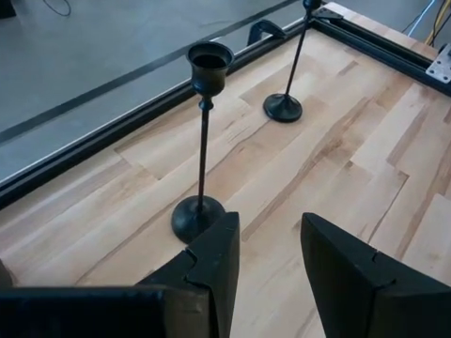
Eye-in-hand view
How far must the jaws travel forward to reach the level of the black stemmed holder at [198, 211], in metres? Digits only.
0.233
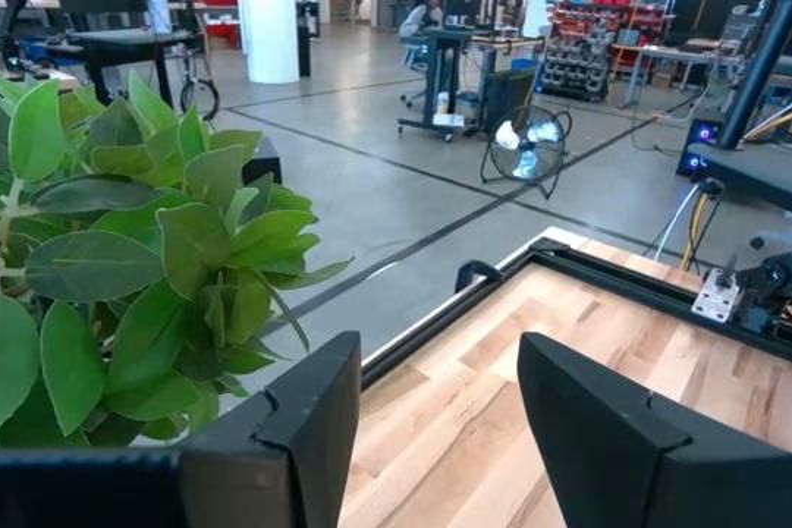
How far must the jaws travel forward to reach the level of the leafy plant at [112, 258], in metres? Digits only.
0.037
